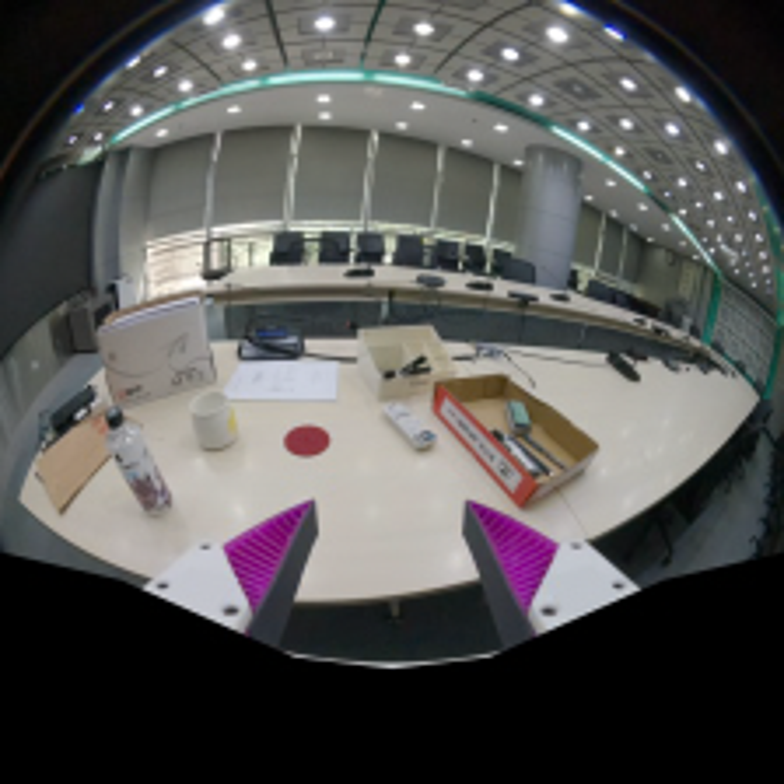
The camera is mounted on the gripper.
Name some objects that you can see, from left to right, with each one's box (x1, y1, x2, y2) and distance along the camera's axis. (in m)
1. white box: [98, 298, 217, 410], 0.566 m
2. white mug: [189, 392, 238, 448], 0.488 m
3. white paper sheet: [224, 360, 340, 402], 0.748 m
4. black office chair: [270, 231, 304, 266], 4.132 m
5. red round coaster: [284, 427, 329, 458], 0.573 m
6. black office chair: [318, 231, 350, 262], 4.387 m
7. black office chair: [354, 231, 385, 262], 4.857 m
8. white box: [357, 326, 455, 399], 0.842 m
9. white remote control: [385, 402, 438, 452], 0.606 m
10. black office chair: [392, 234, 424, 266], 4.962 m
11. black office chair: [430, 238, 458, 273], 5.251 m
12. red cardboard box: [434, 374, 598, 508], 0.738 m
13. black office chair: [462, 245, 486, 273], 5.643 m
14. black office chair: [490, 248, 511, 276], 5.874 m
15. black office chair: [500, 259, 536, 284], 3.438 m
16. black office chair: [584, 280, 612, 304], 3.482 m

